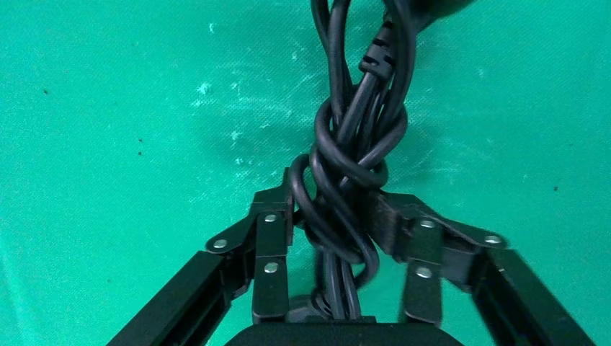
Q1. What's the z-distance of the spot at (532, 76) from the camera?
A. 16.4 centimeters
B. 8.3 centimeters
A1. A

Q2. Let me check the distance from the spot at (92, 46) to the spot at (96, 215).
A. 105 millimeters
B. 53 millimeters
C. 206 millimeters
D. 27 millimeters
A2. A

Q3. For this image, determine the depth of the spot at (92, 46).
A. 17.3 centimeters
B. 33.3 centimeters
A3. A

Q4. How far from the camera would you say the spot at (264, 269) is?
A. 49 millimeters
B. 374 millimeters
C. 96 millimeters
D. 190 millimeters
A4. C

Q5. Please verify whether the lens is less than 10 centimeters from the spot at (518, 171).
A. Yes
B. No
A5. B

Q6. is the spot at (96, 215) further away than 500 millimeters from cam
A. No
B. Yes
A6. A

